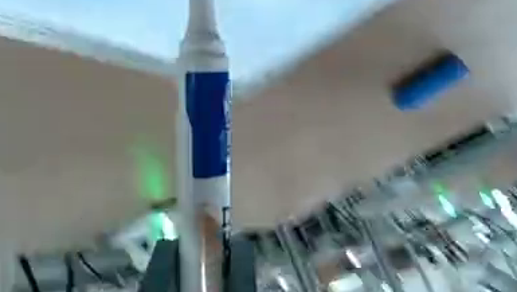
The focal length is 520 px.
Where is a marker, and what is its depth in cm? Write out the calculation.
Location: (203, 63)
Edge pixels: (179, 185), (228, 185)
Size in pixels = 228 − 179 = 49 px
Real size ≈ 1.3 cm
Distance from the camera = focal length × real size ÷ size in pixels = 520 × 1.3 ÷ 49 = 13.8 cm
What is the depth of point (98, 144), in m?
0.591
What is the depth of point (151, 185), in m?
0.792
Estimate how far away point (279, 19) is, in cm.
47.6
